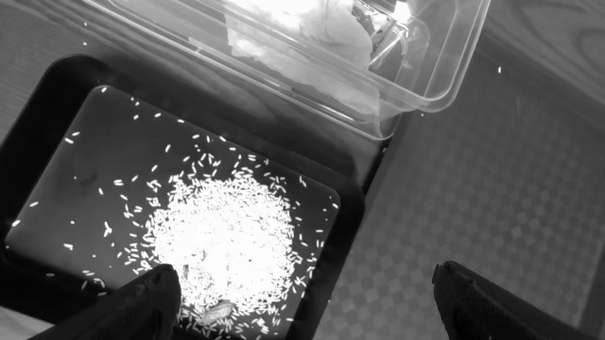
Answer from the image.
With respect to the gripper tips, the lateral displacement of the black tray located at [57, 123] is 20.6cm left.
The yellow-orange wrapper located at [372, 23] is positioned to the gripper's right.
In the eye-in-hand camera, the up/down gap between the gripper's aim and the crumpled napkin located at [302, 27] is 6.7cm up.
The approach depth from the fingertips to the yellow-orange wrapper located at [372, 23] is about 25.9cm.
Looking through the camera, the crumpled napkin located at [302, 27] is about 26.7cm away.
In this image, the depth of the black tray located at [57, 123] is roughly 25.3cm.
